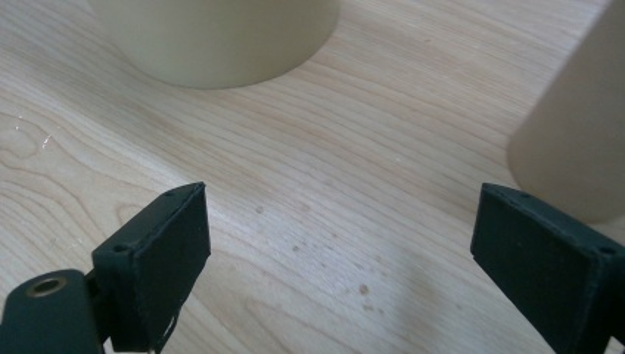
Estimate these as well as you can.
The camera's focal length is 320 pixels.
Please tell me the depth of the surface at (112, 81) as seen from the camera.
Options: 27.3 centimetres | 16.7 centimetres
16.7 centimetres
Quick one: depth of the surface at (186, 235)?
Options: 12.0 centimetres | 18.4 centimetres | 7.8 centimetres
7.8 centimetres
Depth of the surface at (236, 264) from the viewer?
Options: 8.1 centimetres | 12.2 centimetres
12.2 centimetres
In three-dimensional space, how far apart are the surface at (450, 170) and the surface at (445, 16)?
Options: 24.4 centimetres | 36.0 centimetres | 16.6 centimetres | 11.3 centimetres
11.3 centimetres
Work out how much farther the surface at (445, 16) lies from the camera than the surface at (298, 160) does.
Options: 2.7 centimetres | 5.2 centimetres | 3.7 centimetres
5.2 centimetres
